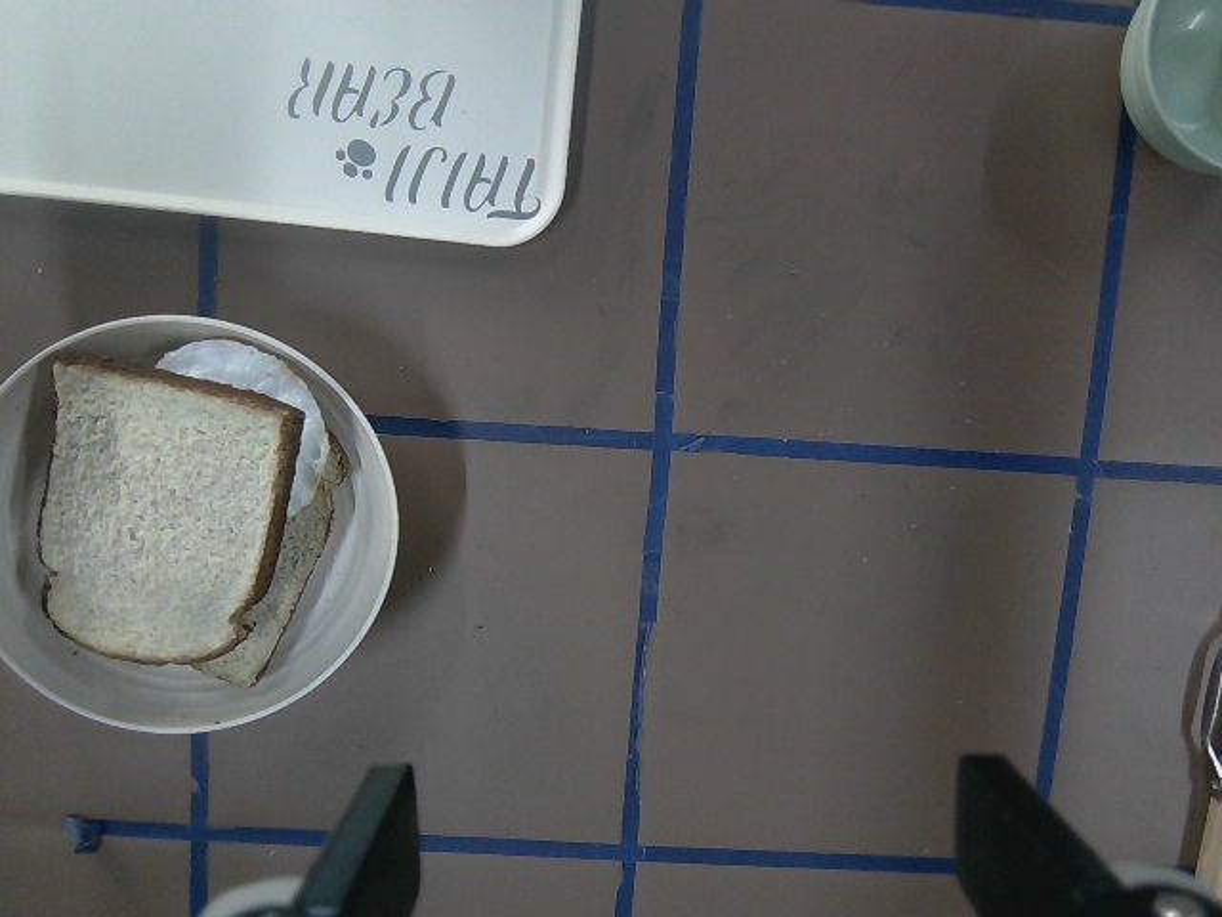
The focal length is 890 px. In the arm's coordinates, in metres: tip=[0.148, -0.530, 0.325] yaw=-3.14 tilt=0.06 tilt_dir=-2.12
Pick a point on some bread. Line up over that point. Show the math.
Bread: pixel (172, 467)
Where the gripper would land: (620, 529)
Offset right in the picture ≈ -0.216 m
Offset up in the picture ≈ 0.042 m
Picture right, in the arm's axes = (cos(yaw), sin(yaw)) = (cos(-3.14), sin(-3.14)) = (-1.000, -0.002)
Picture up, in the arm's axes = (-sin(yaw), cos(yaw)) = (0.002, -1.000)
Move = offset right × picture right + offset up × picture up = -0.216 × (-1.000, -0.002) + 0.042 × (0.002, -1.000) = (0.216, -0.042) m
Target = tip + move = (0.148, -0.530) + (0.216, -0.042) = (0.364, -0.572) m
Length of the move = √(0.216² + (-0.042)²) = 0.220 m
Lined up already (within 0.02 m)? 0.220 ≥ 0.02, so no
